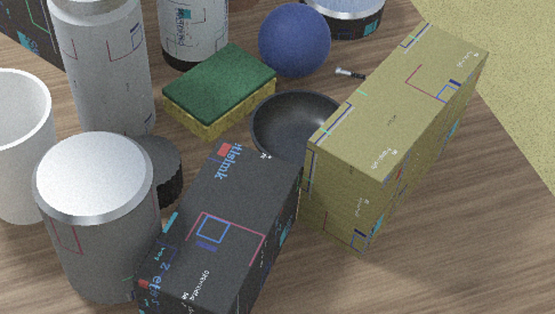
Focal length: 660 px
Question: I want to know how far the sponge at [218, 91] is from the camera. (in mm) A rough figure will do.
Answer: 573

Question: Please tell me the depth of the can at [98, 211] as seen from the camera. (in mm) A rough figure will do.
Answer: 390

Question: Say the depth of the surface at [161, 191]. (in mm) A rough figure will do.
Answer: 510

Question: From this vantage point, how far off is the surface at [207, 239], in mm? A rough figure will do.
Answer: 431

